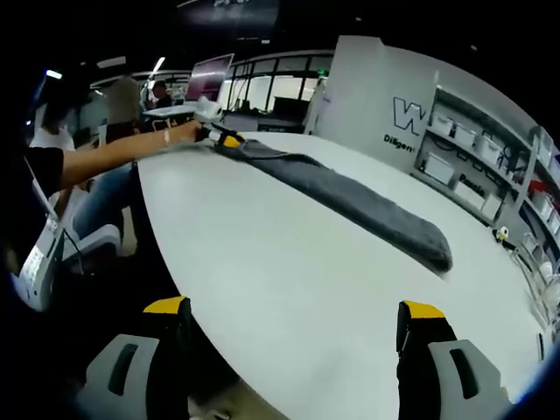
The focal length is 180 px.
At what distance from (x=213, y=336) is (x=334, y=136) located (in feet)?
9.950

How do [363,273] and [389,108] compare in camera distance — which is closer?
[363,273]

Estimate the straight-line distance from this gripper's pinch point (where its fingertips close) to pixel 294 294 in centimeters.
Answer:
4.5

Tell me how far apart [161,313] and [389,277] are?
242mm

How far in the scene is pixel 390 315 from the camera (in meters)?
0.157

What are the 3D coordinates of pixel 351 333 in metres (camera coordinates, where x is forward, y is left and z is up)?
(0.138, -0.056, -0.105)

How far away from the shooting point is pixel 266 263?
19.5 cm

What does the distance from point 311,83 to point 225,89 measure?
349.1 centimetres

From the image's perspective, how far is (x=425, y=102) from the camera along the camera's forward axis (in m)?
1.690

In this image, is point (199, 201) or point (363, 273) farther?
point (199, 201)

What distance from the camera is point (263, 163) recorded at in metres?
0.438

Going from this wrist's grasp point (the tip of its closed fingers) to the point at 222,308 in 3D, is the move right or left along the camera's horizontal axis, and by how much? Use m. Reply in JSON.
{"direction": "left", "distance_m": 0.069}

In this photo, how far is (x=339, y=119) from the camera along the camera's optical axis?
2.543m

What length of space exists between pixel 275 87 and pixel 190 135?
14.895 ft

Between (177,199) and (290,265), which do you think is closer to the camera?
(290,265)

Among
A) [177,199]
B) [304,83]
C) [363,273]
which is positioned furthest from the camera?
[304,83]

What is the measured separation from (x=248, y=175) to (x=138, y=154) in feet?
1.212

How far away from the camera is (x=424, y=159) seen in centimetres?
180.2

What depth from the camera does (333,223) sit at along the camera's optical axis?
0.292m

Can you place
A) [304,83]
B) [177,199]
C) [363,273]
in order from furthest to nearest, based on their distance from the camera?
[304,83] → [177,199] → [363,273]

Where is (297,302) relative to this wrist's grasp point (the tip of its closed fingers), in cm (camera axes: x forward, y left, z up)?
(3.3, 0.5, -2.3)

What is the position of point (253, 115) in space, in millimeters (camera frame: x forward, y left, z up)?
(2256, 506, 1417)

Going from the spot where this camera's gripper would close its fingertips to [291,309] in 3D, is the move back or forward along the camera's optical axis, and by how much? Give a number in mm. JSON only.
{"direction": "forward", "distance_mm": 25}

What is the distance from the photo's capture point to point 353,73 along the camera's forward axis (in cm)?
211.2

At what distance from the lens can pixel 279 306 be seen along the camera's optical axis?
6.02 inches

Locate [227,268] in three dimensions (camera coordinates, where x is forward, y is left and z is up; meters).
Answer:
(0.177, 0.064, -0.051)

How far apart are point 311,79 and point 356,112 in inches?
67.97
